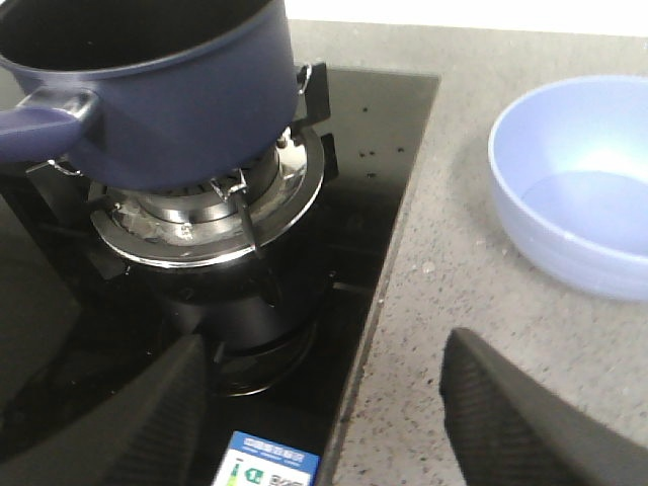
Quick one: depth of the spot at pixel column 304, row 184? Give it in centimetres. Answer: 36.3 centimetres or so.
Depth reading at the spot at pixel column 361, row 233? Give it in centimetres. Answer: Maybe 33.6 centimetres.
Camera distance of the spot at pixel column 400, row 199? Give it in centimetres. Answer: 35.4 centimetres.
distance from camera to the spot at pixel column 520, row 265? Give it in centimetres. Answer: I'd estimate 31.1 centimetres.
What's the distance from my viewpoint to the spot at pixel column 247, row 264? Give it in centimetres. Answer: About 32.7 centimetres.
How far away from the viewer does the spot at pixel column 131, row 119 sit? Give it in centimetres. Answer: Approximately 24.7 centimetres.
